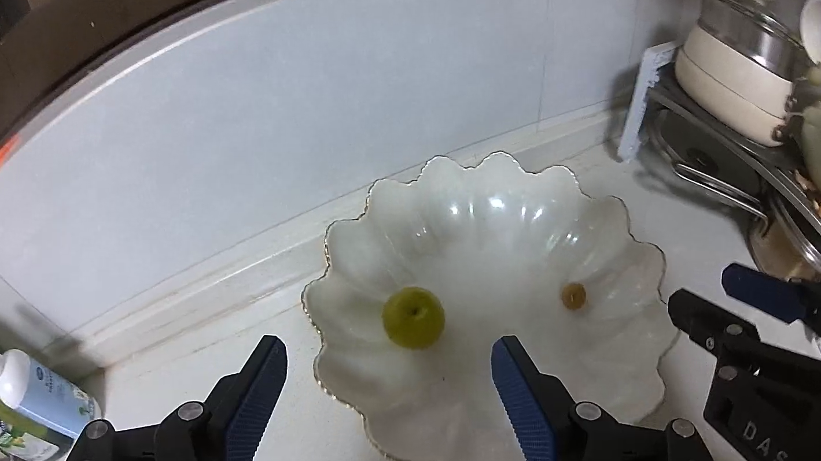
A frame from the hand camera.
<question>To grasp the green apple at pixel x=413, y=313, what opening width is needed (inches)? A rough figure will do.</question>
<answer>Looks like 2 in.</answer>
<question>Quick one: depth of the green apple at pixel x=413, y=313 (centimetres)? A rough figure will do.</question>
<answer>I'd say 26 cm.</answer>
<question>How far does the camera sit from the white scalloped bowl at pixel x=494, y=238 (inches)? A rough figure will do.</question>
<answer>Close to 13 in.</answer>
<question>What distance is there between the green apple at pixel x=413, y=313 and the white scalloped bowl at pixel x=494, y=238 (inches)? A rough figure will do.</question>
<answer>I'd say 5 in.</answer>
